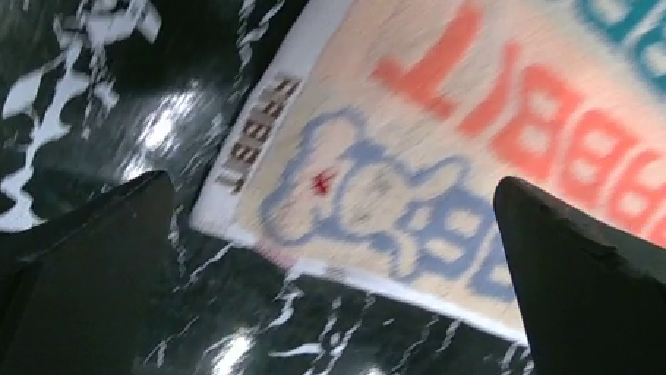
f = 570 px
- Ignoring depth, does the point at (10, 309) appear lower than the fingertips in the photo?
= yes
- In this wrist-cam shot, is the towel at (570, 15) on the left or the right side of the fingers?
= right
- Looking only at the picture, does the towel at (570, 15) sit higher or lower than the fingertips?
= higher
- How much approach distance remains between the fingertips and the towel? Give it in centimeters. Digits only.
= 8.5
